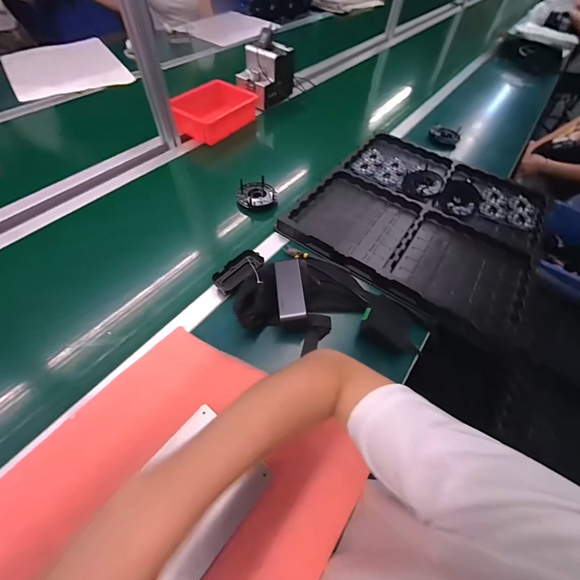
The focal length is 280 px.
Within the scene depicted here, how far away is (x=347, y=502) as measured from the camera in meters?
0.379

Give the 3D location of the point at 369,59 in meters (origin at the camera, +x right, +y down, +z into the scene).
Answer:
(0.456, -1.315, 1.617)

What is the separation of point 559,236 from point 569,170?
9.94 inches

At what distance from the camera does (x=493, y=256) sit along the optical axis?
648 mm

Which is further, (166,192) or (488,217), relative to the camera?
(166,192)

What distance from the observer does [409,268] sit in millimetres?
619

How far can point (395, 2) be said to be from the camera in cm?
141.0

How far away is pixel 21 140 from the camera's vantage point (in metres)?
1.087

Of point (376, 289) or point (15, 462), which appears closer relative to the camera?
point (15, 462)

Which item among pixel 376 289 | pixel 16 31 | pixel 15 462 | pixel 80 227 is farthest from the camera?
pixel 16 31

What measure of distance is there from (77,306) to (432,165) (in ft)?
3.967

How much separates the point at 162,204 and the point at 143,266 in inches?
9.73

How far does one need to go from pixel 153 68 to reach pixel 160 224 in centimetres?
46.5

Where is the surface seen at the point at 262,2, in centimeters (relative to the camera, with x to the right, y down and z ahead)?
(-15.1, -159.0, 156.7)

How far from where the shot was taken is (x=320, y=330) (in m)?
0.520

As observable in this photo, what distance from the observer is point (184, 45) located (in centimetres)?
131.7

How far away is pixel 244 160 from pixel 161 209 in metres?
0.345

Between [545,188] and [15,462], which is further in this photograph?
[545,188]

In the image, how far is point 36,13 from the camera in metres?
1.517

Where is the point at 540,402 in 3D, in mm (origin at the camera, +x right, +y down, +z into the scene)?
(610, 275, 691)

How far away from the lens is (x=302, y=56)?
1.822m

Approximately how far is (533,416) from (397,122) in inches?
38.67

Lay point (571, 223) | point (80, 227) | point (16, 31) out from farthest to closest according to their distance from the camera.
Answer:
point (16, 31) → point (571, 223) → point (80, 227)
